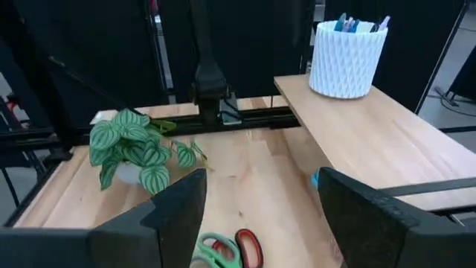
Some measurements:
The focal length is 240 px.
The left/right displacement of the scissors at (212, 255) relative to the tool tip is 5 centimeters left.
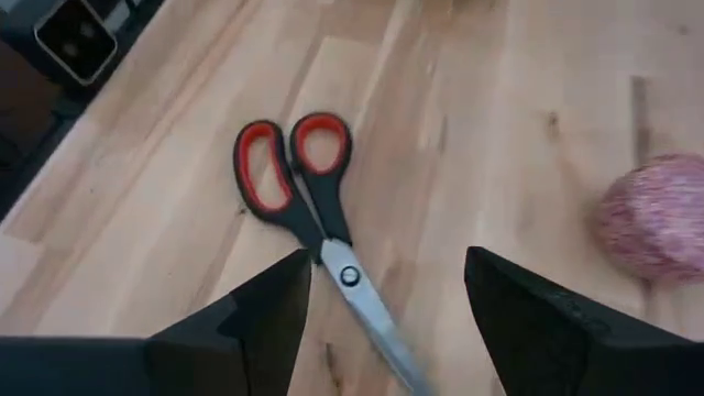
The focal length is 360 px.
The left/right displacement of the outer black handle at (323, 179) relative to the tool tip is 3 centimeters left.
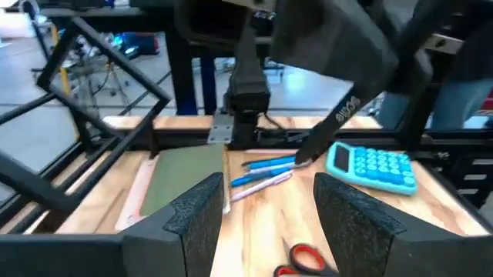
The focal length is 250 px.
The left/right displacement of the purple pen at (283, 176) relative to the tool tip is 5 centimeters right.
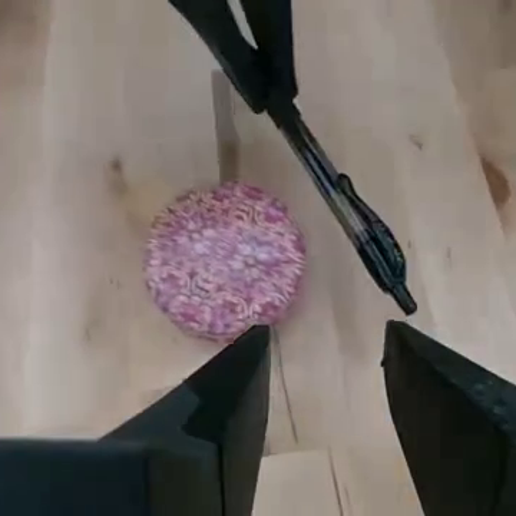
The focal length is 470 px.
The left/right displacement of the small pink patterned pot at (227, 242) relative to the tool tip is 3 centimeters left.
